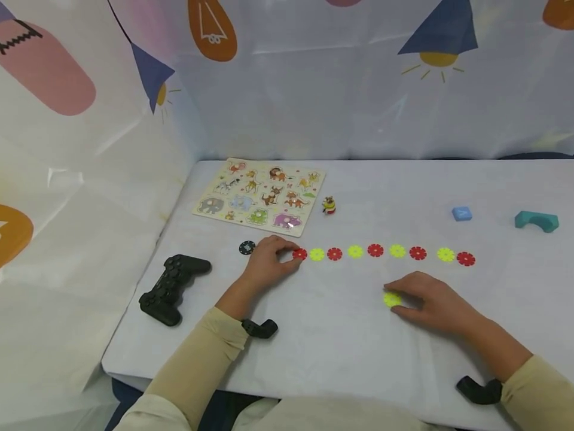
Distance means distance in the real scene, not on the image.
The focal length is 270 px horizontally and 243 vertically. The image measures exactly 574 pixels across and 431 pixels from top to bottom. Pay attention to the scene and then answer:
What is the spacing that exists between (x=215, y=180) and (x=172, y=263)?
28.8 cm

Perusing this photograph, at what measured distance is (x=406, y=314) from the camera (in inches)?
18.59

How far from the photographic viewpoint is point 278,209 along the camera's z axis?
0.670 metres

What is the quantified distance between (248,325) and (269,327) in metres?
0.039

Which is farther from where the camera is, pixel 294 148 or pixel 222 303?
pixel 294 148

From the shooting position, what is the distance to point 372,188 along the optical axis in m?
0.672

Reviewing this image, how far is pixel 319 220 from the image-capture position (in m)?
0.640

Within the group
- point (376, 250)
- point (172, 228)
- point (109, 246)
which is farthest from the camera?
point (172, 228)

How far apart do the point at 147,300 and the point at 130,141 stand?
13.33 inches

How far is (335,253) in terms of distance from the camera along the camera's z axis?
0.586 metres

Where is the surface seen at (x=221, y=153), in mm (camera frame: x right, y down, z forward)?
(-192, -203, 814)

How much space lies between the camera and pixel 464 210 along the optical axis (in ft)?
1.906

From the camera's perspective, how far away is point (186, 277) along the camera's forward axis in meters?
0.575

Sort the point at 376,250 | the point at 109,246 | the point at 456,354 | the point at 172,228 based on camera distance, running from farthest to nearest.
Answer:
the point at 172,228
the point at 376,250
the point at 109,246
the point at 456,354

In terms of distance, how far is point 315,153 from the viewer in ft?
2.455

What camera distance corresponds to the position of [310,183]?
0.707 metres

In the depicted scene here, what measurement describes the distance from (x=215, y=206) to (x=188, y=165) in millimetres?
172

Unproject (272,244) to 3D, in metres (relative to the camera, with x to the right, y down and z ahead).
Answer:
(-0.028, 0.066, 0.556)

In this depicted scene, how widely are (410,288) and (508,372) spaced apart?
0.544ft

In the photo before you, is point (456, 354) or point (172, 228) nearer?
point (456, 354)

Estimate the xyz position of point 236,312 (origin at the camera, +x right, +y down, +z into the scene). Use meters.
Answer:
(-0.089, 0.190, 0.486)

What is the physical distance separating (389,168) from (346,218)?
0.673ft

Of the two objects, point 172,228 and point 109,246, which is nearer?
point 109,246
